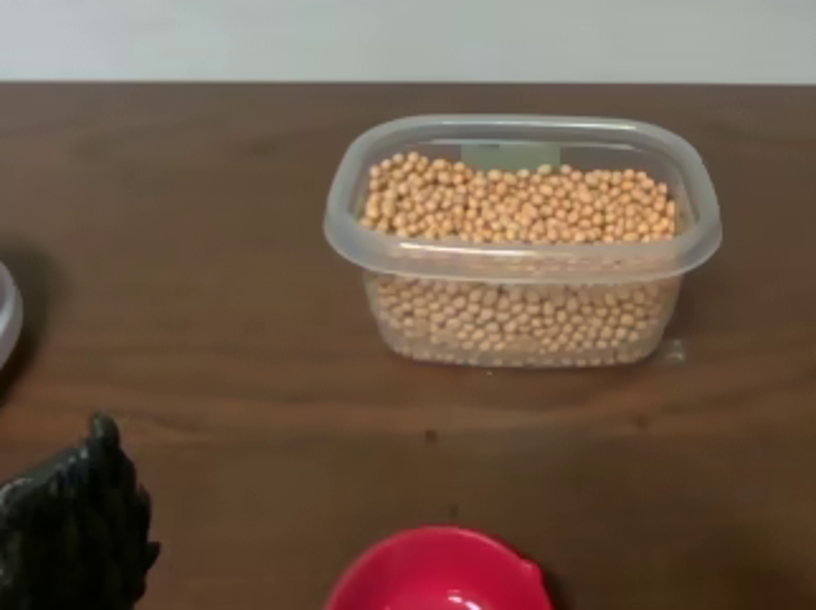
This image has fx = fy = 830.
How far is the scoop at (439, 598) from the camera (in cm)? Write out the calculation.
Physical span: about 6.0 cm
Edges: (330, 598), (548, 598)
Span in the image = 548 - 330 = 218 px
Depth = focal length * physical span / span in the image = 830 * 6.0 / 218 = 22.8 cm
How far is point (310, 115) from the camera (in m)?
0.549
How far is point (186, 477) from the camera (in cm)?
29.7
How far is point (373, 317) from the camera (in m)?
0.375
